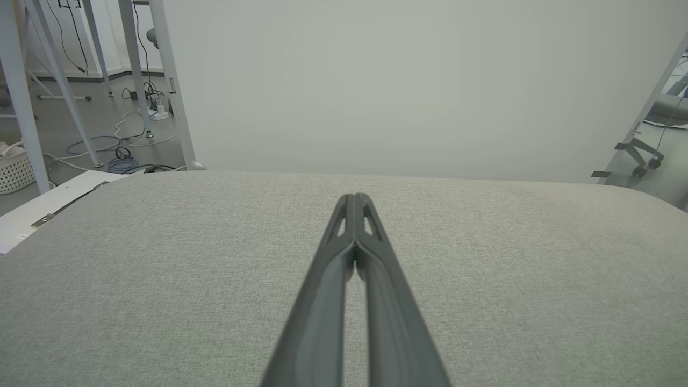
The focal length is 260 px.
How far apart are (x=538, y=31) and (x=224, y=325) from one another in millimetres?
765

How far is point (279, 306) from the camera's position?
22.8 cm

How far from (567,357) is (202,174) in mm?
500

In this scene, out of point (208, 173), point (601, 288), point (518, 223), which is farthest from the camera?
point (208, 173)

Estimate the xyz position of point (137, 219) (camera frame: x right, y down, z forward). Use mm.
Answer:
(-256, 44, 320)

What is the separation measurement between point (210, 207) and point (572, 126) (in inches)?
33.97

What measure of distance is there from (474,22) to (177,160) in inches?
50.21

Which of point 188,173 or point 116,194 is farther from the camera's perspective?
point 188,173

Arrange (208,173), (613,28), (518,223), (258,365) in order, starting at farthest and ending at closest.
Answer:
(613,28), (208,173), (518,223), (258,365)

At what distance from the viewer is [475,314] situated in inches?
9.13

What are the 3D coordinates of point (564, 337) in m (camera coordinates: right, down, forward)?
(0.194, 0.135, 0.219)

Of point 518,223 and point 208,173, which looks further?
point 208,173

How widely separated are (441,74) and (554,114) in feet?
1.079

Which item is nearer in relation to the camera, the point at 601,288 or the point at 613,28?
the point at 601,288

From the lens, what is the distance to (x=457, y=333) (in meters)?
0.217

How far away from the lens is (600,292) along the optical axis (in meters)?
0.261

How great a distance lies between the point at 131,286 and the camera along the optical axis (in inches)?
9.26

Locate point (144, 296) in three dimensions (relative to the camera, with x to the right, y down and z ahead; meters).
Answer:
(-0.179, 0.101, 0.229)

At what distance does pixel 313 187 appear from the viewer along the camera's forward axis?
40.1 cm

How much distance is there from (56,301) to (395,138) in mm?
639

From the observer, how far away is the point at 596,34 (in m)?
0.552

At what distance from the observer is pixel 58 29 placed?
202.7 centimetres

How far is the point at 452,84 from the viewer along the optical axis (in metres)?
0.604
